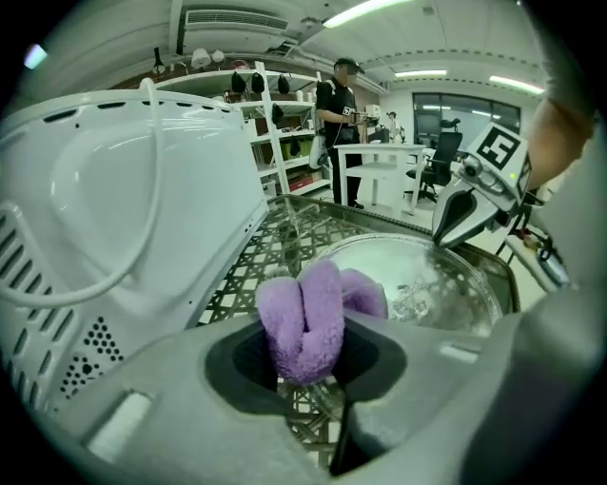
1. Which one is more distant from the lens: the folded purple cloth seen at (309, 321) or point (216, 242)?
Point (216, 242)
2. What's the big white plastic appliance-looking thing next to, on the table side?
It's next to the table with the patterned lattice top.
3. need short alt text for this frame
Wrist-camera view of a gripper holding a fluffy purple cloth over a patterned table, with a person standing in the background.
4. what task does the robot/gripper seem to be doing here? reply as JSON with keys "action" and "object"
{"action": "gripping and holding", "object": "purple cloth"}
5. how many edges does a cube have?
12 edges
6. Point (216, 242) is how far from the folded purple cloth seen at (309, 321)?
5.0 inches
